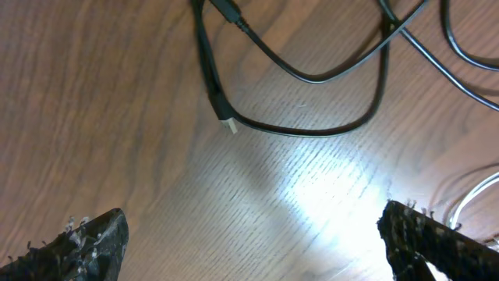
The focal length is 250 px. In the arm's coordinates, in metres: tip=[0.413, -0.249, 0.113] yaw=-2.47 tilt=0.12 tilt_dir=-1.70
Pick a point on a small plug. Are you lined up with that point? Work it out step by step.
Small plug: at (224, 108)
Where the gripper would land: (235, 132)
Error right in the picture ≈ -0.009 m
Error up in the picture ≈ 0.021 m
Picture right, in the arm's axes = (cos(yaw), sin(yaw)) = (cos(-2.47), sin(-2.47)) = (-0.783, -0.622)
Picture up, in the arm's axes = (-sin(yaw), cos(yaw)) = (0.622, -0.783)
Move = error right × picture right + error up × picture up = -0.009 × (-0.783, -0.622) + 0.021 × (0.622, -0.783) = (0.020, -0.011) m
Goal = tip + move = (0.413, -0.249) + (0.020, -0.011) = (0.433, -0.260) m
Length of the move = √(0.020² + (-0.011)²) = 0.023 m
Lined up (within 0.02 m)? 0.023 ≥ 0.02, so no
